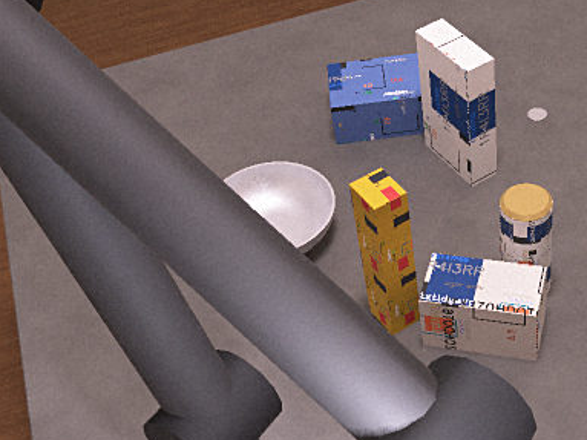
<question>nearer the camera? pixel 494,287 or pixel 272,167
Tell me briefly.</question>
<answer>Pixel 494,287 is nearer.</answer>
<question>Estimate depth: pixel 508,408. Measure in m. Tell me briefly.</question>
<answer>About 0.60 m from the camera.</answer>
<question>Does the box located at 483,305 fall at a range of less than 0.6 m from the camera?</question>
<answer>No</answer>
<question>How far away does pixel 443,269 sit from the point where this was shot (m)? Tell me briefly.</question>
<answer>Roughly 1.07 m from the viewpoint.</answer>
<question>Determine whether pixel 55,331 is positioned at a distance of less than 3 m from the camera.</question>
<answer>Yes</answer>
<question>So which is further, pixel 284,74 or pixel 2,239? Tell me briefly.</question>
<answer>pixel 2,239</answer>
